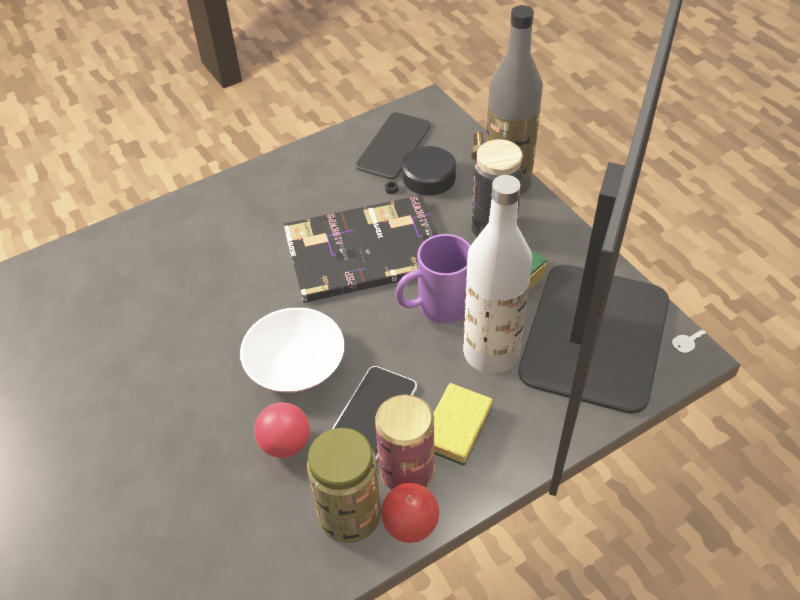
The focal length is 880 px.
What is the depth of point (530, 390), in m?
1.135
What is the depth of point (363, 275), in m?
1.248
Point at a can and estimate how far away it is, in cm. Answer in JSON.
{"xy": [429, 170], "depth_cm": 135.8}
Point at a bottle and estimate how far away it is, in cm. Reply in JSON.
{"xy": [497, 285], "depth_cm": 101.7}
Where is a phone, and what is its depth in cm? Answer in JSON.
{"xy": [392, 145], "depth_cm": 143.9}
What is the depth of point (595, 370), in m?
1.140
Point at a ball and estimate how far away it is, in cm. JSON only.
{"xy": [282, 430], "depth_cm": 103.5}
